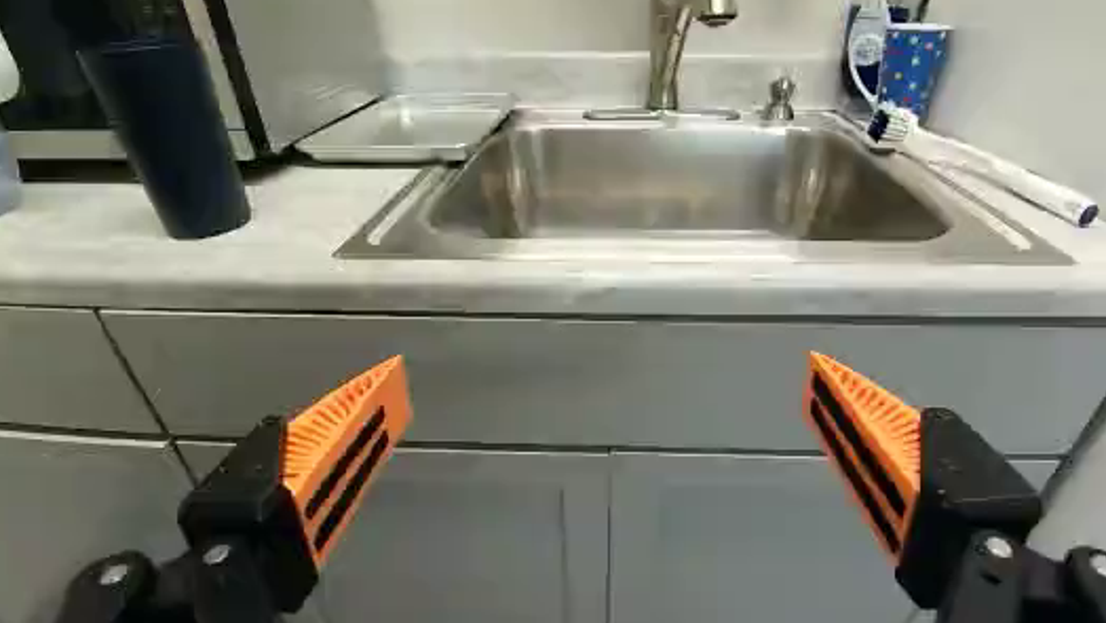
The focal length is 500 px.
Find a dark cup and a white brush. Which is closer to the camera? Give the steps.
Dark cup: at (153, 87), depth ≈ 40.5 cm
White brush: at (893, 129), depth ≈ 64.4 cm
Compare the depths: 40.5 < 64.4
Closer: dark cup
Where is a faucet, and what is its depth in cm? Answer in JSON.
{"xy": [706, 3], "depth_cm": 59.0}
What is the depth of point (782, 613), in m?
0.587
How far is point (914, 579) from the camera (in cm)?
11.8
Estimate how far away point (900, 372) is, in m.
0.427
